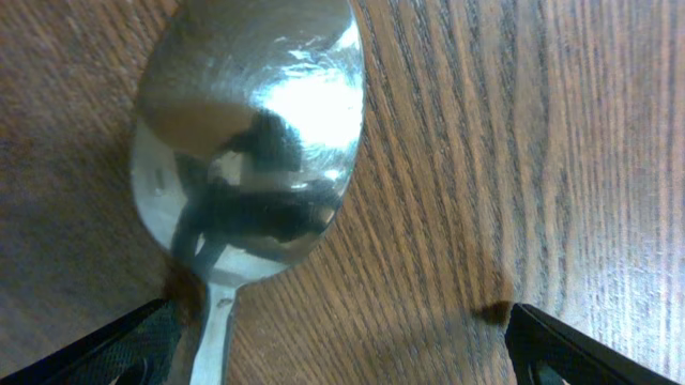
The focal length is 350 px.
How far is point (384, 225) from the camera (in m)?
0.09
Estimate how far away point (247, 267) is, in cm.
7.9
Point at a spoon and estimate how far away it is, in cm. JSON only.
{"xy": [250, 99], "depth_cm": 6.9}
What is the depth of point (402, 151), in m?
0.08
